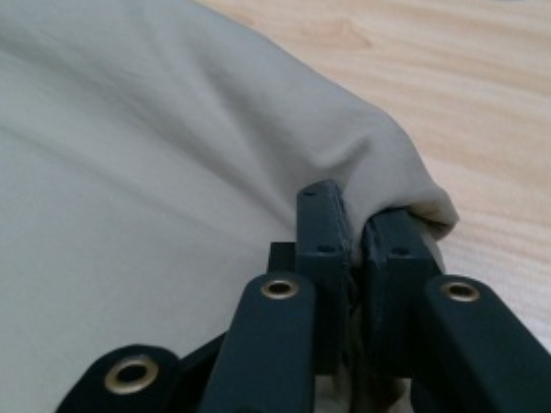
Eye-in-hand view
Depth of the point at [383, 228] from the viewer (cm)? Approx. 9.1 centimetres
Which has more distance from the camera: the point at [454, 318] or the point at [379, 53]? The point at [379, 53]
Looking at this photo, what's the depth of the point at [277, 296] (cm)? Approx. 7.1 centimetres
